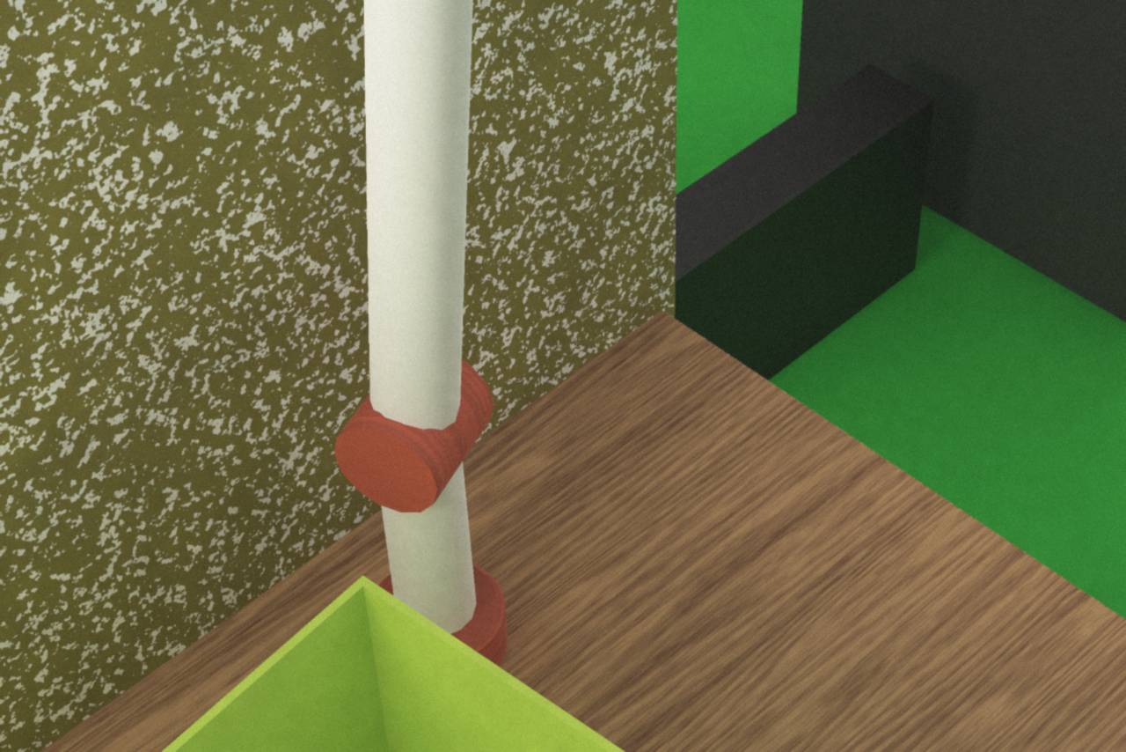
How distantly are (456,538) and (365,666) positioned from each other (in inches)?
3.77

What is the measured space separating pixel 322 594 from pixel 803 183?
1.128 m

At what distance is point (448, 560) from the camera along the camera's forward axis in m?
1.096

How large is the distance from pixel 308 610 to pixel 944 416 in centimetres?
126.6

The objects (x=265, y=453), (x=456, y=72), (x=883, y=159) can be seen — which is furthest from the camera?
(x=883, y=159)

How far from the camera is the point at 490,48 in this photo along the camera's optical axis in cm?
110.4

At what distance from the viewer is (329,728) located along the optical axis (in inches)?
40.32

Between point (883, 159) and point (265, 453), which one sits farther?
point (883, 159)

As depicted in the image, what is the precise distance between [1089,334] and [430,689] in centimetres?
156.4

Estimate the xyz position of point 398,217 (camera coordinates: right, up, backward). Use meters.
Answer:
(-0.071, 0.069, -0.919)

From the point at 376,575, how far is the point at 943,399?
4.107ft

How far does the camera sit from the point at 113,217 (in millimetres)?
973

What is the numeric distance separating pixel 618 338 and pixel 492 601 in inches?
9.78

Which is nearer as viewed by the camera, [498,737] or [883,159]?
[498,737]

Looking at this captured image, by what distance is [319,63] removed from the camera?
1.019 metres

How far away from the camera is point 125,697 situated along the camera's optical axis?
1.158m

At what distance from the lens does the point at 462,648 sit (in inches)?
37.84

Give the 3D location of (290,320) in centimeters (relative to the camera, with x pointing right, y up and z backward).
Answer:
(-14.1, 2.8, -110.1)

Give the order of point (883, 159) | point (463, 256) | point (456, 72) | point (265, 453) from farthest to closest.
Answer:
point (883, 159) > point (265, 453) > point (463, 256) > point (456, 72)

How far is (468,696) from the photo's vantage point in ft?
3.222

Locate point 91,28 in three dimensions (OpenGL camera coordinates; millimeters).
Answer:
(-201, 148, -908)

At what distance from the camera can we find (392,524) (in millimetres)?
1080

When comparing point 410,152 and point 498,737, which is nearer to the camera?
point 410,152
